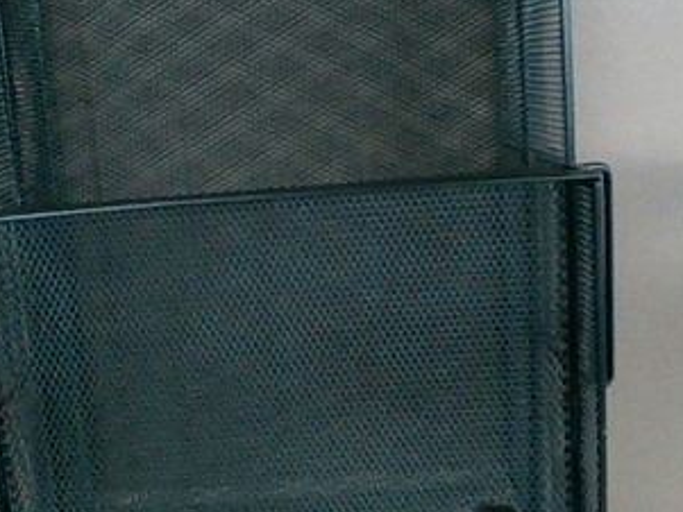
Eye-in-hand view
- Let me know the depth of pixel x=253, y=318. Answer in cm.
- 47.8 centimetres.
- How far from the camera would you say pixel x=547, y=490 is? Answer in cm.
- 42.3 centimetres.
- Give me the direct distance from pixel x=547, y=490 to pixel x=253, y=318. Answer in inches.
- 6.8 inches.
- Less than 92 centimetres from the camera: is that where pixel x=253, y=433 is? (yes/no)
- Yes.
